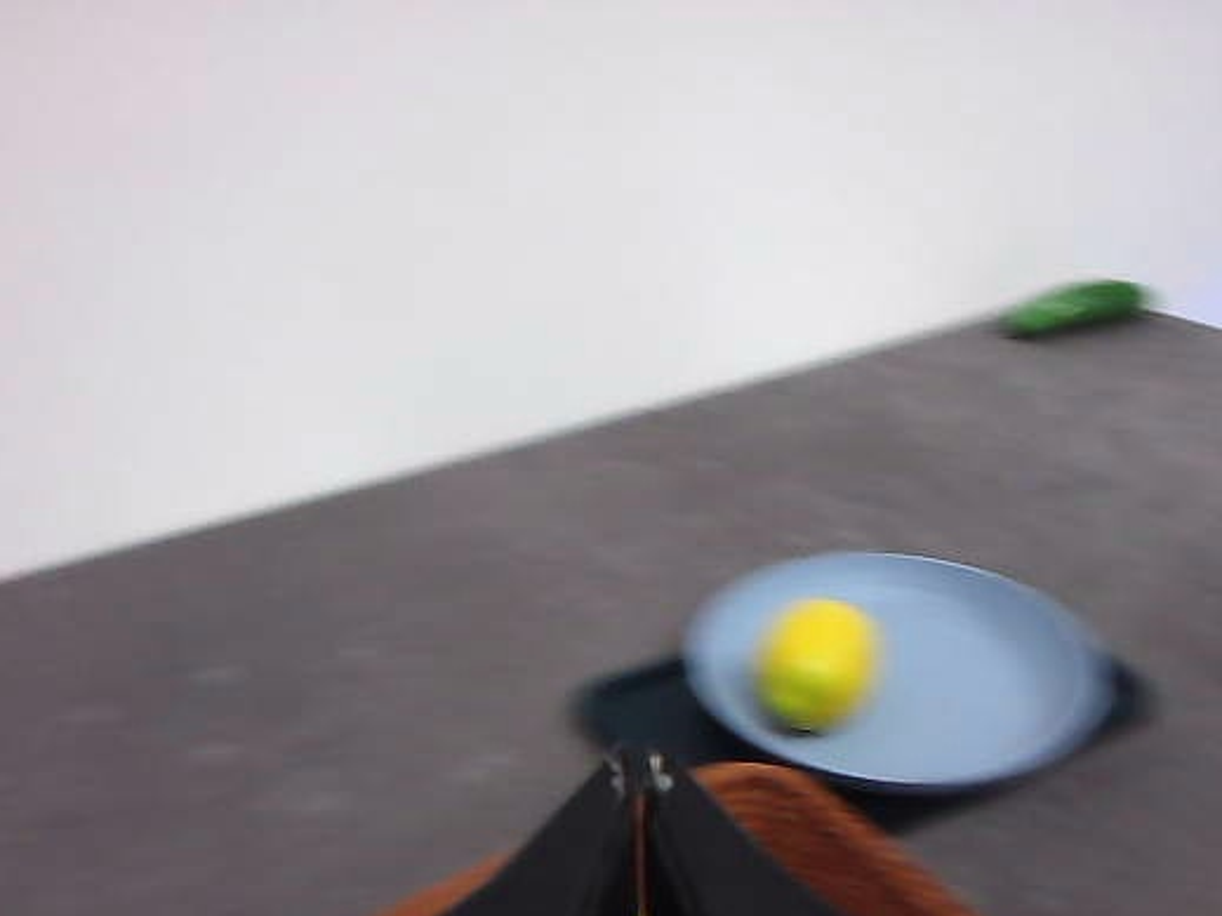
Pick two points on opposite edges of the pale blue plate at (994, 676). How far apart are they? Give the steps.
True size ≈ 23.1 cm
Edge pixels: (688, 672), (1107, 672)
Size in pixels = 1107 − 688 = 419 px
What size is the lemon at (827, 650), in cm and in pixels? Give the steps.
True size ≈ 7.1 cm
Edge pixels: (772, 716), (860, 611)
Size in pixels = √((860 − 772)² + (716 − 611)²) = 137 px
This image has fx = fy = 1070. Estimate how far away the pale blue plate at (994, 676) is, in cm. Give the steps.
Depth = focal length × true size / size in pixels = 1070 × 23.1 / 419 = 59.0 cm
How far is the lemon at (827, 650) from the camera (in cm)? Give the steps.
Depth = focal length × true size / size in pixels = 1070 × 7.1 / 137 = 55.5 cm
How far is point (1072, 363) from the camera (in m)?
1.003
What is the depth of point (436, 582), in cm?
71.0
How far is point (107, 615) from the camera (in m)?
0.691
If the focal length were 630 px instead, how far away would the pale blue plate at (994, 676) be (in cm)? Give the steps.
Depth = focal length × true size / size in pixels = 630 × 23.1 / 419 = 34.7 cm
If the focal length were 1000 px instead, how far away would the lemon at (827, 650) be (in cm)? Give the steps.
Depth = focal length × true size / size in pixels = 1000 × 7.1 / 137 = 51.8 cm
